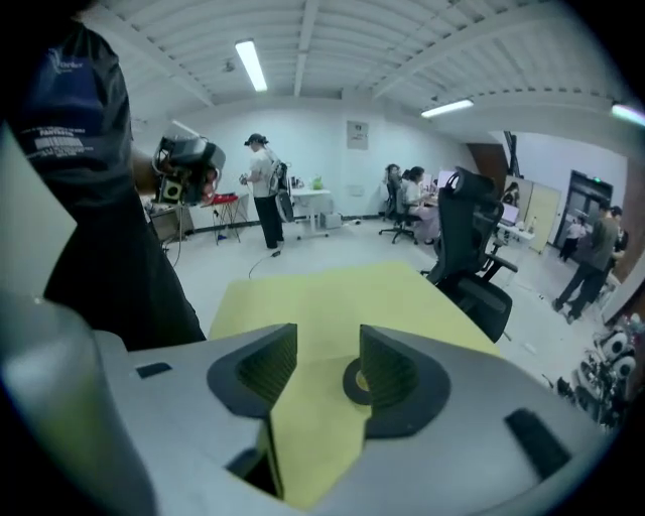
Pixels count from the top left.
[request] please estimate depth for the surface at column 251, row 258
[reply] Close to 2128 mm.
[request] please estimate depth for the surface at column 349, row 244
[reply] Close to 2400 mm.
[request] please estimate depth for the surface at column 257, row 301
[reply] Close to 374 mm.
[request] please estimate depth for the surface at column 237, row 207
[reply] Close to 3063 mm.
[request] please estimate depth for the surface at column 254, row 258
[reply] Close to 2125 mm.
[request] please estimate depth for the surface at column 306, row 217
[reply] Close to 3526 mm.
